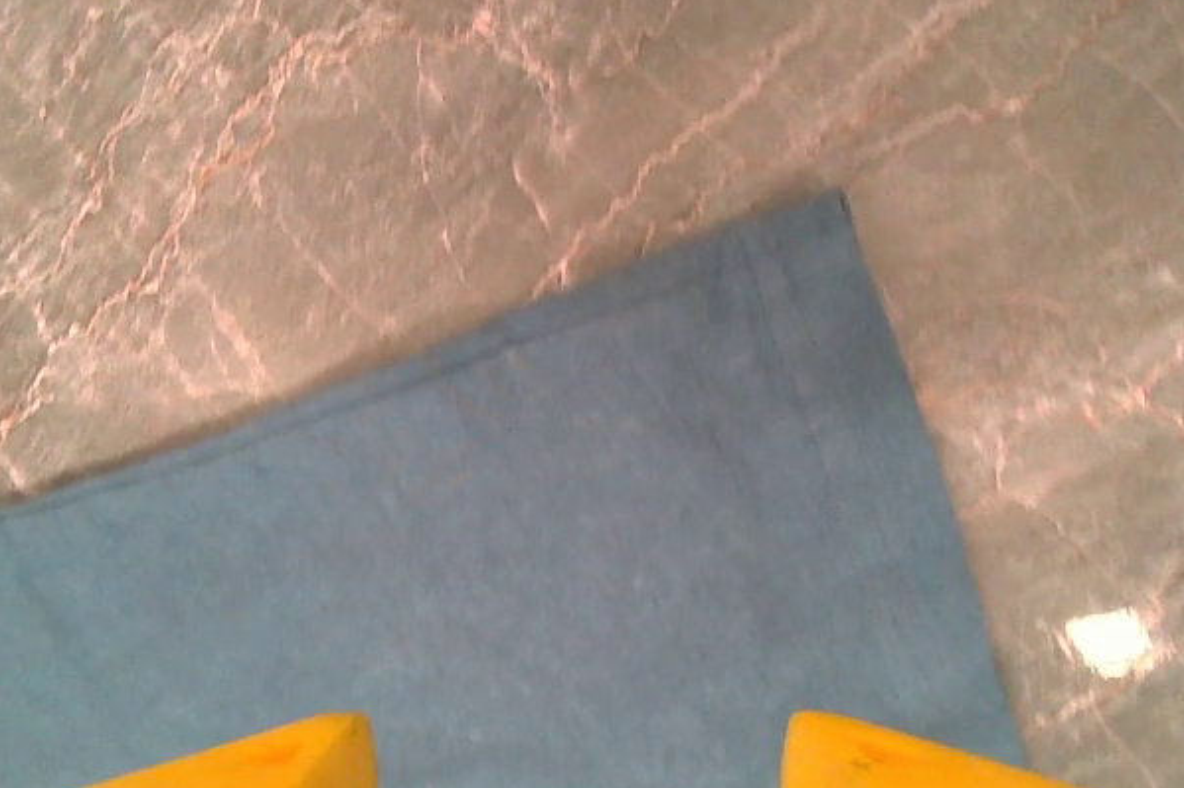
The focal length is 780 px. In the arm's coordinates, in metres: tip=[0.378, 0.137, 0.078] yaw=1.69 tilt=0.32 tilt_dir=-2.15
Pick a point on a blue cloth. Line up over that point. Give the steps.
Blue cloth: at (635, 524)
Going straight down, the gripper lands at: (653, 565)
Error right in the image ≈ -0.003 m
Error up in the image ≈ 0.008 m
Image right, in the arm's axes = (cos(yaw), sin(yaw)) = (cos(1.69), sin(1.69)) = (-0.119, 0.993)
Image up, in the arm's axes = (-sin(yaw), cos(yaw)) = (-0.993, -0.119)
Move = error right × image right + error up × image up = -0.003 × (-0.119, 0.993) + 0.008 × (-0.993, -0.119) = (-0.008, -0.004) m
Target = tip + move = (0.378, 0.137) + (-0.008, -0.004) = (0.370, 0.133) m
Distance to move = √((-0.008)² + (-0.004)²) = 0.009 m
Lined up already (within 0.02 m)? 0.009 < 0.02, so yes
